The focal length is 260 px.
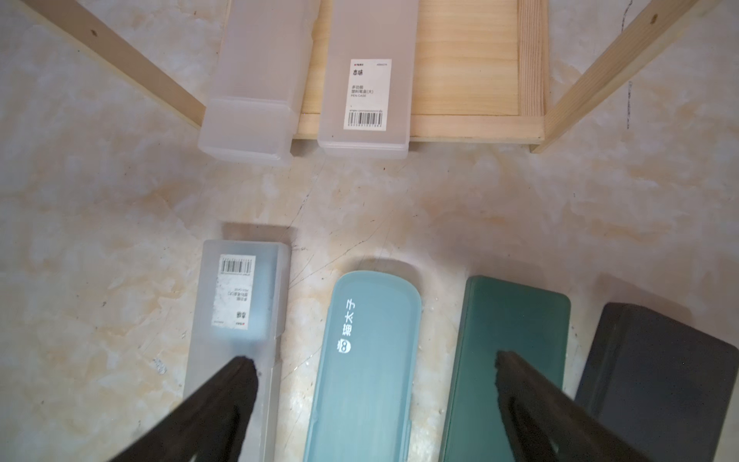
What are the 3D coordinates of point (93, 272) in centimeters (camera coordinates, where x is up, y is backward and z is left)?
(-4.3, -26.1, 28.1)

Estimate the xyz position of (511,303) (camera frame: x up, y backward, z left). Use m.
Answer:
(-0.054, -0.197, -0.107)

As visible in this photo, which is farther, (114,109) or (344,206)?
(114,109)

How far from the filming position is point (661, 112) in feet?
0.76

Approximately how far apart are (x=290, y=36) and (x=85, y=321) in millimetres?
322

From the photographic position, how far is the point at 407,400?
197 mm

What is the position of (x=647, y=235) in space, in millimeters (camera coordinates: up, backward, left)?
(-7, -218, -233)

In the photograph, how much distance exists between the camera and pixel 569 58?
247 millimetres

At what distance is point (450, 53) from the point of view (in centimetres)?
24.1

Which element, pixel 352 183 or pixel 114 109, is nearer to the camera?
pixel 352 183

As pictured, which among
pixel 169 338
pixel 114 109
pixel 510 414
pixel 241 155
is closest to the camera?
pixel 510 414

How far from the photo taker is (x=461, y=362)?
19.3cm

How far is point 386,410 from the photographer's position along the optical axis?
197 mm

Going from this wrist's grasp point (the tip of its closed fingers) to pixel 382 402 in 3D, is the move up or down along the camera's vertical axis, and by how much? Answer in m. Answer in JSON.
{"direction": "down", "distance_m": 0.074}

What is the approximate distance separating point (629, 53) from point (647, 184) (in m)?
0.15

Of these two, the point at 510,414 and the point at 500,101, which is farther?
the point at 500,101

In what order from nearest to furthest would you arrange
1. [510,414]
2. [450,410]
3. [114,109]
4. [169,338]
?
[510,414] < [450,410] < [169,338] < [114,109]

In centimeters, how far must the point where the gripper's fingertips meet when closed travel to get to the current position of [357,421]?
13.7

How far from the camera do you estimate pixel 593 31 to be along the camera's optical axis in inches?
9.78

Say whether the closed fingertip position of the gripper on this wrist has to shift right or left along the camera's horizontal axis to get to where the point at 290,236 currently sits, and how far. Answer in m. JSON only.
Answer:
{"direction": "left", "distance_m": 0.078}

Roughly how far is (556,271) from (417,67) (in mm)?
210

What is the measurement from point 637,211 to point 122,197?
0.49 m

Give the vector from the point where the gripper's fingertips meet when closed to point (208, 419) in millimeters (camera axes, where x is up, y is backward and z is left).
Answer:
(-1, 21, 47)

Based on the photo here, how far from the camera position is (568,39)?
250 millimetres

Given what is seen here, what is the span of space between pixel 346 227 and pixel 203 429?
18.1 centimetres

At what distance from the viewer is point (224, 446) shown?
82 mm

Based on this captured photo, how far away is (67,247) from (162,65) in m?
0.21
